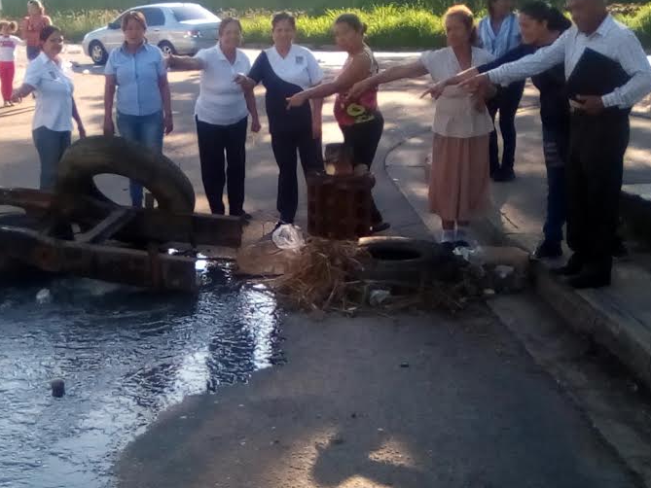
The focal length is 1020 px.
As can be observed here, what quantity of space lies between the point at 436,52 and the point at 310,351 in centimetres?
245

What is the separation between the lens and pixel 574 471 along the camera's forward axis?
4403mm

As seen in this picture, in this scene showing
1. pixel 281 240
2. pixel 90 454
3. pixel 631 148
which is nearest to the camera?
pixel 90 454

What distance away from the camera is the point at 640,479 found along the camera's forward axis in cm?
434

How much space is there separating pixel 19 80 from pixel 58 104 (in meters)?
13.8

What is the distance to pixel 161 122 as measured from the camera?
28.0ft

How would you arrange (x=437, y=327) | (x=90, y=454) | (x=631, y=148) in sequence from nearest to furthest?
(x=90, y=454), (x=437, y=327), (x=631, y=148)

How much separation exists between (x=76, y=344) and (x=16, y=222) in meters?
2.36

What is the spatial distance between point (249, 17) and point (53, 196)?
34086mm

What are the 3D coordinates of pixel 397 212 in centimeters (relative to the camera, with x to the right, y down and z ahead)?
(65, -29, 933)

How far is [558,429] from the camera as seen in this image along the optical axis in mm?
4855

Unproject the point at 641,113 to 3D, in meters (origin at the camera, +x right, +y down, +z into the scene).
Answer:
(4.40, -1.83, 14.64)

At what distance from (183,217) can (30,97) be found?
12.7m

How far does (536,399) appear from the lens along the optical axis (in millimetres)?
5220

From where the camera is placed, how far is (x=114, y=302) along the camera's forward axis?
6697mm

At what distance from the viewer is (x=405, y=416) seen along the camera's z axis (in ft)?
16.3

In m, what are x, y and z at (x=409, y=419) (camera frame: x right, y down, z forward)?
(0.40, 0.84, 4.92)

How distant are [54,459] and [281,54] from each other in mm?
4556

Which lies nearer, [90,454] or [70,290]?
[90,454]

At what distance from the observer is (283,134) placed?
8159 millimetres

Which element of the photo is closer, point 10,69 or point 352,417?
point 352,417

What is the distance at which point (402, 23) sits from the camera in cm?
3236
